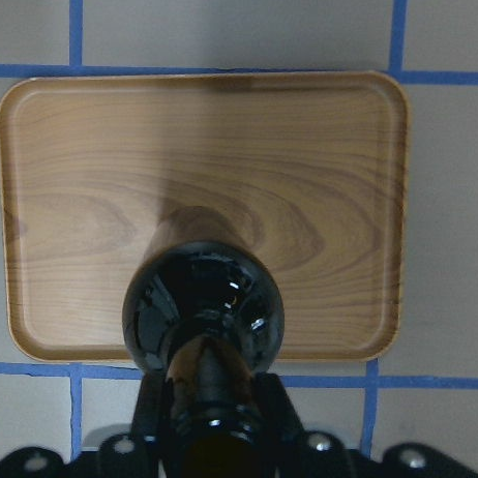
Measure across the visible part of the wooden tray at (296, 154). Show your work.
Physical span ≈ 31.4 cm
Opposite edges: (4, 217), (403, 215)
Span in pixels = √((403 − 4)² + (217 − 215)²) = 399 px
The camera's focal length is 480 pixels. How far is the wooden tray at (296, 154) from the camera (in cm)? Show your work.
Distance = focal length × physical span / span in pixels = 480 × 31.4 / 399 = 37.8 cm
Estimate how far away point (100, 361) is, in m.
0.39
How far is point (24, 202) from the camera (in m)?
0.38
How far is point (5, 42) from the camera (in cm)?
36.9
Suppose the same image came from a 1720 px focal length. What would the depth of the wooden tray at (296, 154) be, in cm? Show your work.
Distance = focal length × physical span / span in pixels = 1720 × 31.4 / 399 = 135.4 cm
